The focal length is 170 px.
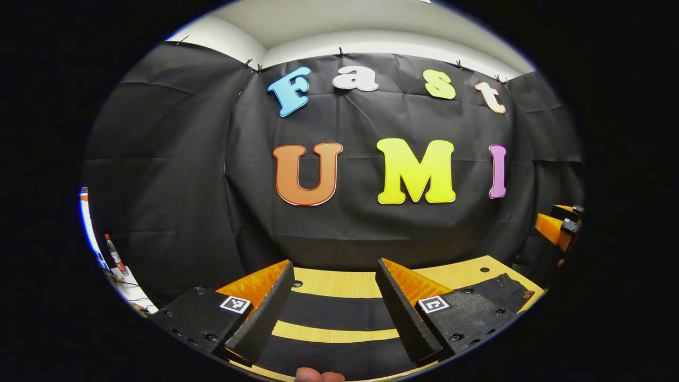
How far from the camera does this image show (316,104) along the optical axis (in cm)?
66.4

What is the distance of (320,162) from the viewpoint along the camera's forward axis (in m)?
0.66

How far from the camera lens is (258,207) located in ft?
2.20

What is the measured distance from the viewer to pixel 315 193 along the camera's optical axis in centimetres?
65.8

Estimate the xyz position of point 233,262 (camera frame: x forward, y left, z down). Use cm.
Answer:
(64.9, 51.0, 37.5)

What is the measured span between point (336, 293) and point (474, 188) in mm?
720

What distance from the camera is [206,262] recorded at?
1.739ft

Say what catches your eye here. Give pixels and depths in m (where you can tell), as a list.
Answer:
- red-capped marker (113, 253)
- wooden table (339, 284): 0.534 m

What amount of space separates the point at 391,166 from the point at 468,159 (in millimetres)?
373

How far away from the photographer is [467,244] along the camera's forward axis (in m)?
0.58

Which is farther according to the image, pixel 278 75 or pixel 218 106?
pixel 278 75

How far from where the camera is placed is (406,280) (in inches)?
3.92

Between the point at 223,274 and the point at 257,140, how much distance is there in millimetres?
734

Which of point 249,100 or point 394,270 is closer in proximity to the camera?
point 394,270

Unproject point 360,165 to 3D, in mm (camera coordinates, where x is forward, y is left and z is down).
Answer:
(642, -85, -130)

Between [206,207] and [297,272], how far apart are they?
20.03 inches

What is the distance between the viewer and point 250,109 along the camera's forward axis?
26.16 inches
